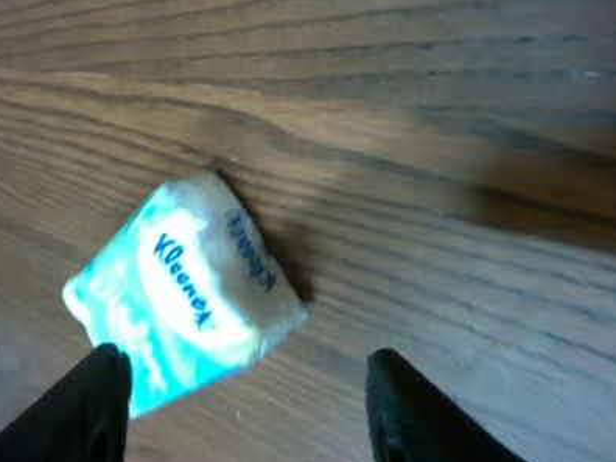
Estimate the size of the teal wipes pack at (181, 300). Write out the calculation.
Actual size ≈ 4.9 cm
Opposite edges: (133, 217), (225, 374)
Apparent size = √((225 − 133)² + (374 − 217)²) = 182 px
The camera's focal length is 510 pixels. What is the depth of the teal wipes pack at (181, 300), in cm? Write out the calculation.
Depth = focal length × actual size / apparent size = 510 × 4.9 / 182 = 13.7 cm
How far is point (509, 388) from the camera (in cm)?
12.0
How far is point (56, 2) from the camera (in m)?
0.174
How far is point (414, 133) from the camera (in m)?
0.115
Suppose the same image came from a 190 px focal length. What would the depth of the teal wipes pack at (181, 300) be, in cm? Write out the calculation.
Depth = focal length × actual size / apparent size = 190 × 4.9 / 182 = 5.1 cm
